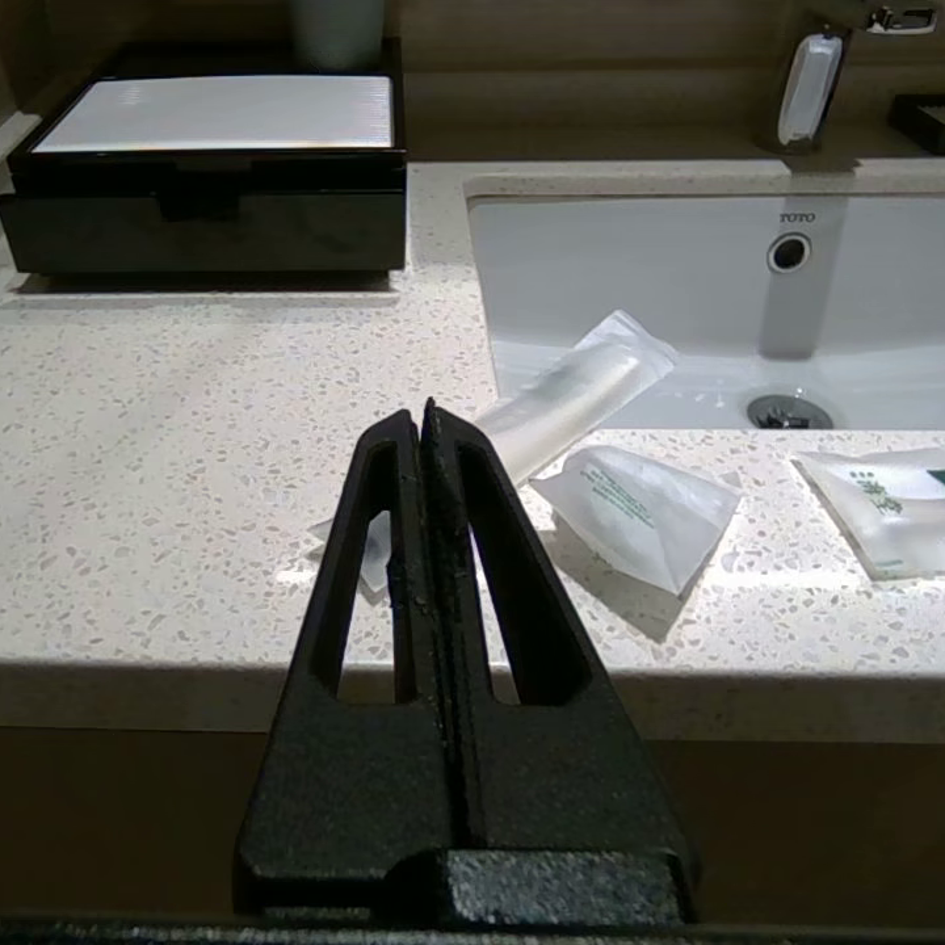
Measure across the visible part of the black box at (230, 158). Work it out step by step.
Real size ≈ 20.7 cm
Edges: (8, 161), (404, 157)
Size in the image = sqrt((404 - 8)^2 + (161 - 157)^2) = 396 px
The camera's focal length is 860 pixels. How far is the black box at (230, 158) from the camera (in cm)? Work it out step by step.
Distance = focal length * real size / size in the image = 860 * 20.7 / 396 = 45.0 cm
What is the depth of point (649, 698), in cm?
27.3
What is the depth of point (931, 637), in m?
0.272
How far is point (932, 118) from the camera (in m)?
0.605
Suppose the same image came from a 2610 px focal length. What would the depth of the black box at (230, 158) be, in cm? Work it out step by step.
Distance = focal length * real size / size in the image = 2610 * 20.7 / 396 = 136.4 cm
